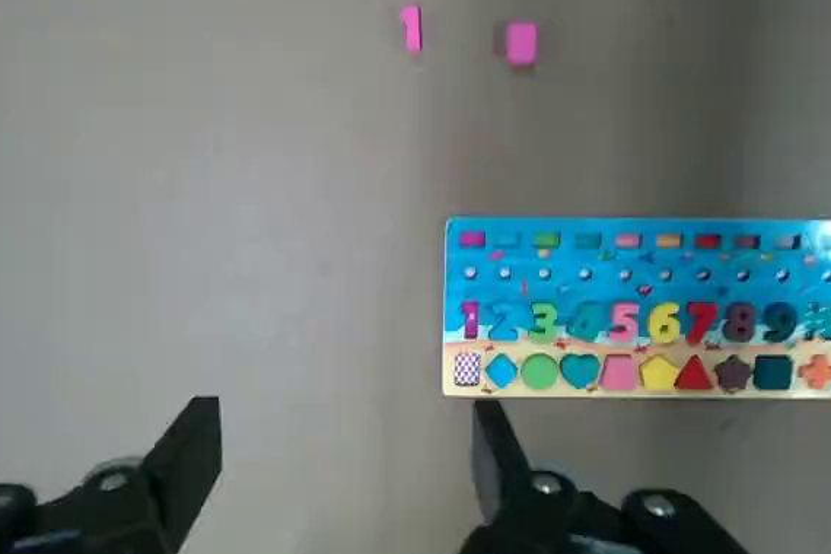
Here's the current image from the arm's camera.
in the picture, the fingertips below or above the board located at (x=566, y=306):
below
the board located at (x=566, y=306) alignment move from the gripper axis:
18 cm right; 7 cm down
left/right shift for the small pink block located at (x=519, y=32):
13 cm right
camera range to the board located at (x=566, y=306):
54 cm
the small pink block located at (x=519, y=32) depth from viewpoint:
50 cm
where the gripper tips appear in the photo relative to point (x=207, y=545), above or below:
above
